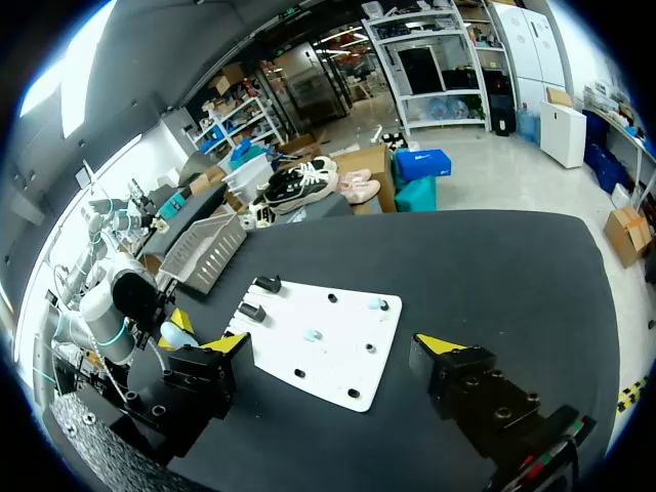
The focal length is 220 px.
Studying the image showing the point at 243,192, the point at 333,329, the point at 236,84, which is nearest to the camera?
the point at 333,329

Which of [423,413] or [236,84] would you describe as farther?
[236,84]

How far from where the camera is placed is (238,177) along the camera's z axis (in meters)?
1.580

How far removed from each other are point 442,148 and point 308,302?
2409 millimetres

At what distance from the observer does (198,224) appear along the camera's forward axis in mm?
717

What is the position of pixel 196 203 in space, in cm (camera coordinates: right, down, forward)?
(-107.2, -42.5, 142.3)

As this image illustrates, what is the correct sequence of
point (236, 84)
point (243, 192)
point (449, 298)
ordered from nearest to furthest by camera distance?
1. point (449, 298)
2. point (243, 192)
3. point (236, 84)

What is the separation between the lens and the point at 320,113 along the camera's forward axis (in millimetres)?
4163

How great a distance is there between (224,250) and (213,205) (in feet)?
3.339

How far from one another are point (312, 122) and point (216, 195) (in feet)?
13.208

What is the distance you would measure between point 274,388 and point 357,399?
0.128 metres

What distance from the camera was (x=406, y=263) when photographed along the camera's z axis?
0.321m

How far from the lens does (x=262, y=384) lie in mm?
275

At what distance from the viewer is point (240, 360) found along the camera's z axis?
0.263 ft

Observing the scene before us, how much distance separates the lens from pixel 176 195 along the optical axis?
170.0cm

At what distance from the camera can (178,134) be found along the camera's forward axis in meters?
3.383

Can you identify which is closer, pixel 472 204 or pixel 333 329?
pixel 333 329

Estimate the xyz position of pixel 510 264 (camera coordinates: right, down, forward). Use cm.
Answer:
(26.0, 1.1, 23.6)

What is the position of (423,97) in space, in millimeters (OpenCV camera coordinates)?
(1216, -2128, 2112)

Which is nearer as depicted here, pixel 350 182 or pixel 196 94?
pixel 350 182

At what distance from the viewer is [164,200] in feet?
10.580

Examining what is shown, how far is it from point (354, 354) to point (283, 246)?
1.017 ft

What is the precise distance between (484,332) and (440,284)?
95 mm
